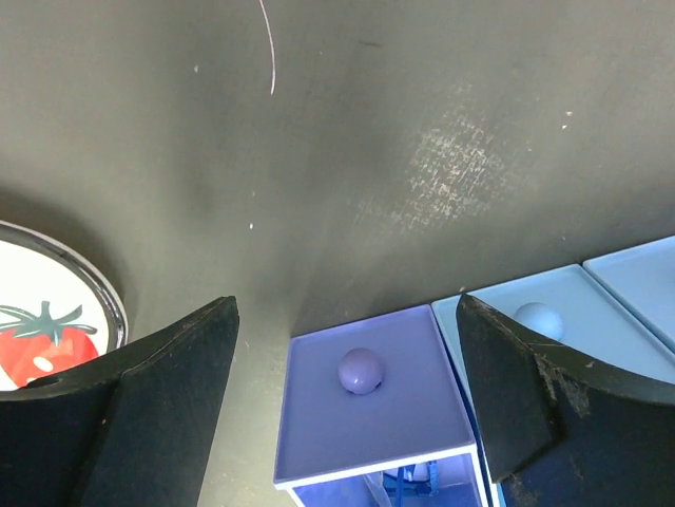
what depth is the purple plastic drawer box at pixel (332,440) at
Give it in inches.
Around 6.1 inches

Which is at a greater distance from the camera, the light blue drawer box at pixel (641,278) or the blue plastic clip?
The blue plastic clip

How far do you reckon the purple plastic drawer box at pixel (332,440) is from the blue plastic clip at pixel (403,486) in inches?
Around 6.3 inches

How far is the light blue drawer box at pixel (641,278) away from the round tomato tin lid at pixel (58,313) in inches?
Around 10.3 inches

